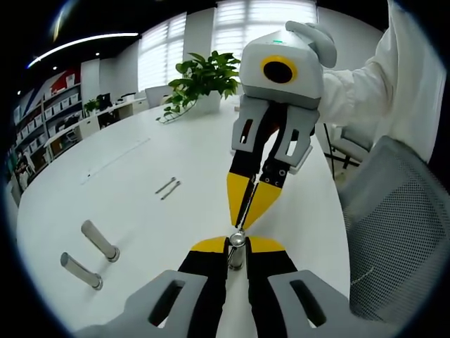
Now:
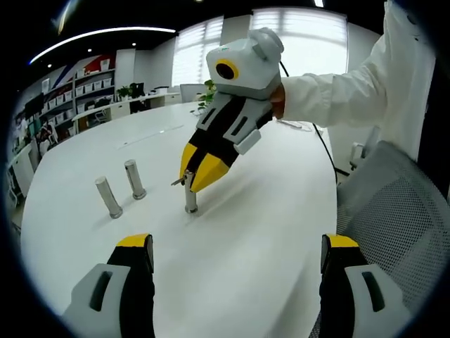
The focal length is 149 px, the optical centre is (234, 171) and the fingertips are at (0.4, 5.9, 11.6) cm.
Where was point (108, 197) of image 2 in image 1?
[80, 273]
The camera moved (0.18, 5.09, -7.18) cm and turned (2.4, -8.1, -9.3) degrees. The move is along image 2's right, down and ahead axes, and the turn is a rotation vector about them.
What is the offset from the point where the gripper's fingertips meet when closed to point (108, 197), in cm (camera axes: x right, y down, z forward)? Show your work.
Same point in image 1: (80, 273)
Lens distortion: too large to triangulate
Depth by eye: about 15.2 cm
Right of the camera: about -17.8 cm
Down from the camera: about 3.6 cm
From the fingertips = (right, down, depth) - fingertips = (-17.8, 3.6, 15.2) - (0.4, 5.9, 11.6) = (-18.2, -2.3, 3.6) cm
Is that point where the fingertips would close? no
